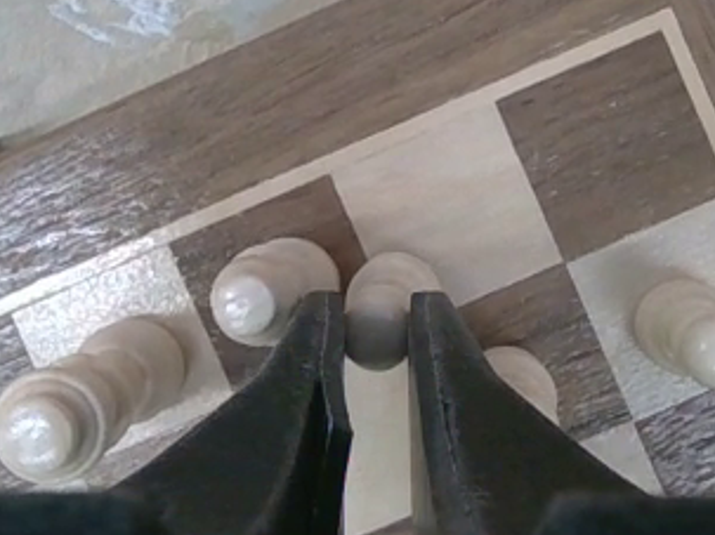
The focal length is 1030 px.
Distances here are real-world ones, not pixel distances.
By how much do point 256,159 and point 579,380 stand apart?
67mm

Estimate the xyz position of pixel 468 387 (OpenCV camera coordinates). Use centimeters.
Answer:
(1.1, 1.2, 10.4)

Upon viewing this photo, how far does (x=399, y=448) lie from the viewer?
18.0 centimetres

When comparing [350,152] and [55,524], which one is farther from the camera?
[350,152]

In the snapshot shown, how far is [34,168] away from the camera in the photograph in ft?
0.58

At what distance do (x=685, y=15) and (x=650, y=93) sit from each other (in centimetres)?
1.4

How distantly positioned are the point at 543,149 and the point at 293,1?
5.9 centimetres

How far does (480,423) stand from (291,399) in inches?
0.74

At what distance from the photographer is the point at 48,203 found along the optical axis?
0.18 m

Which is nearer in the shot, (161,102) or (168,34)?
(161,102)

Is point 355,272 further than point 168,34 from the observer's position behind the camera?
No

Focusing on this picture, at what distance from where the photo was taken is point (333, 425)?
0.333 feet

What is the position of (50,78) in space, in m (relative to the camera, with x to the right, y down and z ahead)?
(-0.060, -0.037, 0.201)

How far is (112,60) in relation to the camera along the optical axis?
20.0 cm

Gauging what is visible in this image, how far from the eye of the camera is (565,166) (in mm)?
173

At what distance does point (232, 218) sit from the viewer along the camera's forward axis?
17.7cm

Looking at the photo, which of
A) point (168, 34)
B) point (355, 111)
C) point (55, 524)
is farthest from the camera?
point (168, 34)

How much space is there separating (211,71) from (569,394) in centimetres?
8.3

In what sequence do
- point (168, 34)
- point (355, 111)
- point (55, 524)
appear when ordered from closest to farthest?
point (55, 524), point (355, 111), point (168, 34)

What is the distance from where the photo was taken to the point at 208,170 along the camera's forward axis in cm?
17.7

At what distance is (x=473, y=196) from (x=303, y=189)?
0.03 m

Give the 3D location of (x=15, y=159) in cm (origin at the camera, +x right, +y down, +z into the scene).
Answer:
(-5.9, -1.9, 17.8)

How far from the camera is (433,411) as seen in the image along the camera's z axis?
0.10 metres
